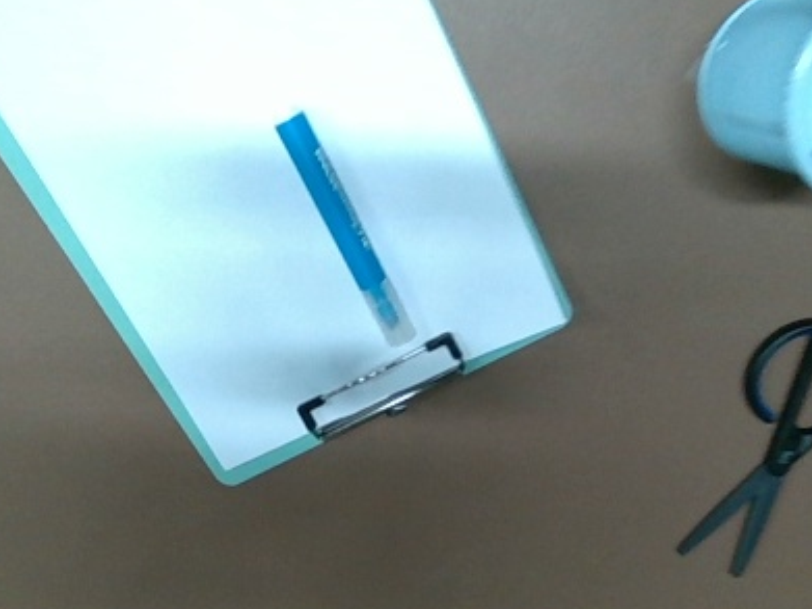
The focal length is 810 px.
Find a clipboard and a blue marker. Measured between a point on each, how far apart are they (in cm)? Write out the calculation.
Clipboard: at (129, 30), depth ≈ 38.0 cm
Blue marker: at (310, 156), depth ≈ 39.0 cm
Gap in the image plane ≈ 10.3 cm
Depth gap = 39.0 - 38.0 = 1.0 cm
Distance = √(gap in the image plane² + depth gap²) = √(10.3² + 1.0²) = 10.3 cm
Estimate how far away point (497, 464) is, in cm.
46.5
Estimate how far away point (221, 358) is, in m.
0.440
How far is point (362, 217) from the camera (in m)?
0.412
